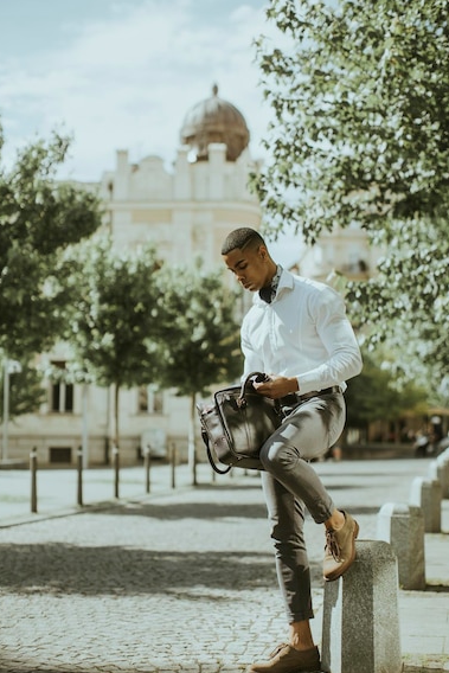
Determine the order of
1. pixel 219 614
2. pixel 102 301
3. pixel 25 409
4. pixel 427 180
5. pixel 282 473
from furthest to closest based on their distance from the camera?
pixel 25 409 → pixel 102 301 → pixel 427 180 → pixel 219 614 → pixel 282 473

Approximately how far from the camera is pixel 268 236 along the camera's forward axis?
47.0 ft

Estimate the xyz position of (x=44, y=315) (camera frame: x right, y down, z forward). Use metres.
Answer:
(-2.92, -0.34, 18.60)

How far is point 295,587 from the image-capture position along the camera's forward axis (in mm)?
5196

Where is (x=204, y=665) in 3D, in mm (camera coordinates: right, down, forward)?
(-103, 1676, 5831)

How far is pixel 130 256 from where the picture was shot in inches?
1083

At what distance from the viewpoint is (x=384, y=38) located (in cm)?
1247

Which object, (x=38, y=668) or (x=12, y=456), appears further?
(x=12, y=456)

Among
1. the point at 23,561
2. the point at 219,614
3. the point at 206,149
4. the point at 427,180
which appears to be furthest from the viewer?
the point at 206,149

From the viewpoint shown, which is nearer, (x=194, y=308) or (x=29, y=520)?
(x=29, y=520)

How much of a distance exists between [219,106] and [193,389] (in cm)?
2954

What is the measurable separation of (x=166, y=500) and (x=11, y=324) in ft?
15.7

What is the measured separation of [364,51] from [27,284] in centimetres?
695

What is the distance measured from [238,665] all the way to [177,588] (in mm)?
3135

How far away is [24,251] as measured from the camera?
17950mm

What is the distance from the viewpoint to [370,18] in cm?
1272

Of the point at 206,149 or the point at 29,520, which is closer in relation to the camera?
the point at 29,520

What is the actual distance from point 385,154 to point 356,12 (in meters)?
1.61

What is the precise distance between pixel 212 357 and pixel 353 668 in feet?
85.6

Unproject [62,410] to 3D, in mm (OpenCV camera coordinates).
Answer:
(-7065, 3223, 49855)

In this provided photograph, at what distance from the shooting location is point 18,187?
18.5m

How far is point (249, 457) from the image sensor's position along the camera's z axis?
5.03m

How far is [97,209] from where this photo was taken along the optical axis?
63.3 ft
